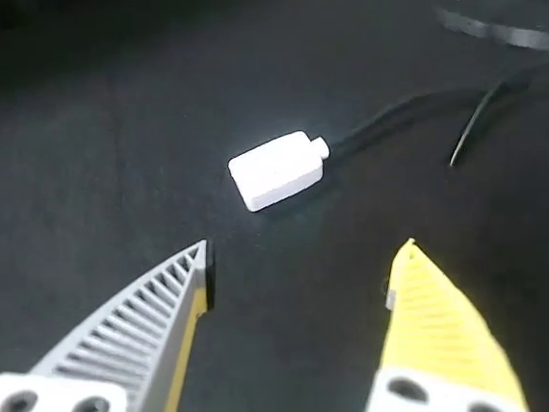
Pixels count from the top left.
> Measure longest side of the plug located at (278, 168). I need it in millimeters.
56 mm
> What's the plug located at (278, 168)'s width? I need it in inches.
1.3 in
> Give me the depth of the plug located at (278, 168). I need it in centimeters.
24.4 cm
